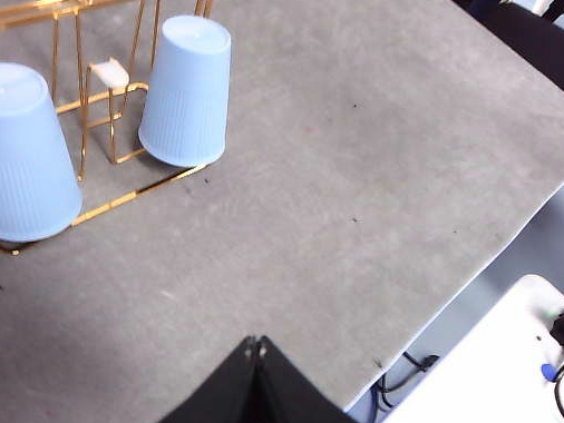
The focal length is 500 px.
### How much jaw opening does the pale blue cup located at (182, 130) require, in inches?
Maybe 2.6 in.

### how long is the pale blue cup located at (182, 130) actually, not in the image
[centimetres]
Best guess, 12.8 cm.

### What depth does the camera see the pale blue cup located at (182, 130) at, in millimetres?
It's roughly 448 mm from the lens.

